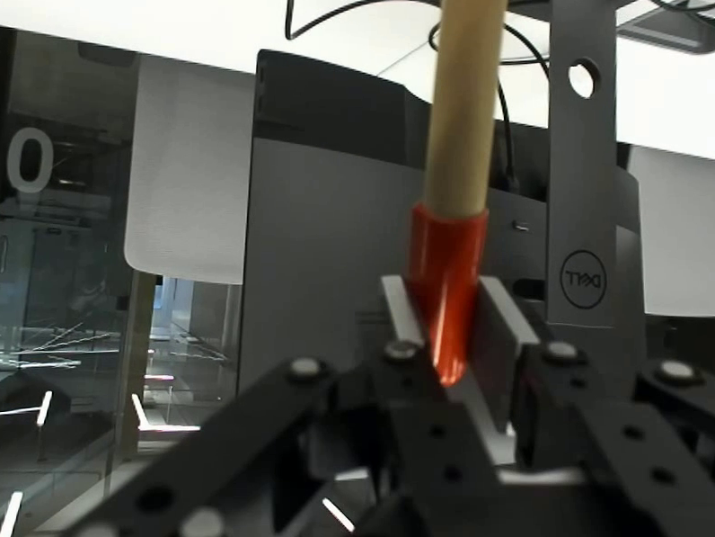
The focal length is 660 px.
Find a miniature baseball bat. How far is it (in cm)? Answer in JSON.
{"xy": [463, 138], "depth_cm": 15.7}
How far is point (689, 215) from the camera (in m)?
1.537
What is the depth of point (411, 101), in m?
0.625
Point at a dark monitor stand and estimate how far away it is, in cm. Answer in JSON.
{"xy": [582, 190], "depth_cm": 63.0}
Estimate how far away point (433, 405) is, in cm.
10.4
